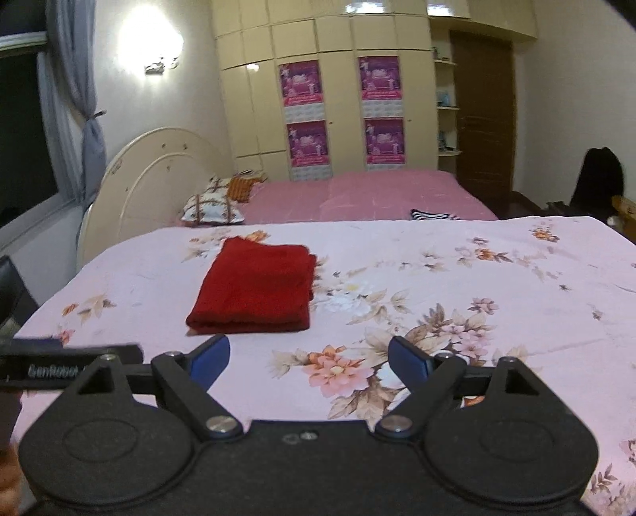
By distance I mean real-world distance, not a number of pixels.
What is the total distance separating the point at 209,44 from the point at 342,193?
2.078 metres

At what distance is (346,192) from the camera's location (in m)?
1.802

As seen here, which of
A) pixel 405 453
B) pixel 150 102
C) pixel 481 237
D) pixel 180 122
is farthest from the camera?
pixel 180 122

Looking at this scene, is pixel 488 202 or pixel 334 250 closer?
pixel 334 250

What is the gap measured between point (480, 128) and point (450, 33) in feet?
3.928

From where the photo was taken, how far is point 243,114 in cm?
261.9

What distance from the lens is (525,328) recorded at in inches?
15.89

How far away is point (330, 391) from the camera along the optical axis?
0.369 m

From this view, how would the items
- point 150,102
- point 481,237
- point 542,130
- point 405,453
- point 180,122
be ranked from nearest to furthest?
point 405,453 < point 481,237 < point 150,102 < point 180,122 < point 542,130

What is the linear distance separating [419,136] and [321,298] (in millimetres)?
2625

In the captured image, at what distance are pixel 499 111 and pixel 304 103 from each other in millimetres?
2299

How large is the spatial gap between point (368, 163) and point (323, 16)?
1.583 metres

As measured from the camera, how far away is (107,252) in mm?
844

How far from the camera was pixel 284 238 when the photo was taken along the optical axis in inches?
31.47

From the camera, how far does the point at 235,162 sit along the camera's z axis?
9.468ft

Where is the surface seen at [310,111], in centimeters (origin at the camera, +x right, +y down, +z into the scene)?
(-1.7, -152.1, 255.4)

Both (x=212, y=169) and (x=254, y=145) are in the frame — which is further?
(x=254, y=145)

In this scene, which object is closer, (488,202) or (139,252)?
(139,252)

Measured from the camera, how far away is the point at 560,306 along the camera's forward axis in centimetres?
42.3

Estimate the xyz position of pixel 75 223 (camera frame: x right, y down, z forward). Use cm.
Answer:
(-116.9, -23.1, 110.7)

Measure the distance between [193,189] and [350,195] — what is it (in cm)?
117.5

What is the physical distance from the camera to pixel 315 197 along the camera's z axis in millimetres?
1985

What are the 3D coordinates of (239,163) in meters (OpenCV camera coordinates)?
(-0.758, -1.121, 2.899)
